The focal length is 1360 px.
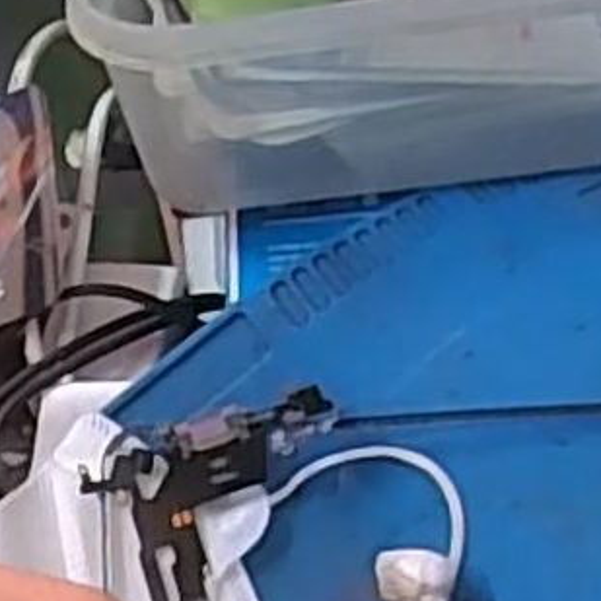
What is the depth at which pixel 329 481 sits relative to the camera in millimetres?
363

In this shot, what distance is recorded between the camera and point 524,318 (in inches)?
14.42

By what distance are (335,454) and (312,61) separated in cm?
10.9

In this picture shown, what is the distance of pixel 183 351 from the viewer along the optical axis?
379mm

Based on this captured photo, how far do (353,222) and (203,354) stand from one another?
0.188 ft

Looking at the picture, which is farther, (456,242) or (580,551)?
(456,242)

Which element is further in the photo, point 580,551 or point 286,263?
point 286,263

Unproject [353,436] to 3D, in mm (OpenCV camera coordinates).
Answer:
(13, 35, 360)

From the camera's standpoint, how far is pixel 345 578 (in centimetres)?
35.7

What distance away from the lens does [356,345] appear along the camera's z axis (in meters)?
0.372

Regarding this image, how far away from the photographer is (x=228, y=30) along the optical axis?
1.050 feet

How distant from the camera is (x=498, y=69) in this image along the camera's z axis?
1.269 ft

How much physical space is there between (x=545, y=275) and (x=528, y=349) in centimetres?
2.2

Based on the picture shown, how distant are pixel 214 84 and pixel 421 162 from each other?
0.202ft

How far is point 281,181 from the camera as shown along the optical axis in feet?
1.262

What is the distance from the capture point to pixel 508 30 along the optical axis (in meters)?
0.387

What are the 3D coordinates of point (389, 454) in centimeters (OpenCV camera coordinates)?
(2.3, 4.0, 36.1)

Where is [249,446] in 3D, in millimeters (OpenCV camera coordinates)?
(-13, 38, 360)

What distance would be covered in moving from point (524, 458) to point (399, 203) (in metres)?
0.081

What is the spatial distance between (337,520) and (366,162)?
0.098 m
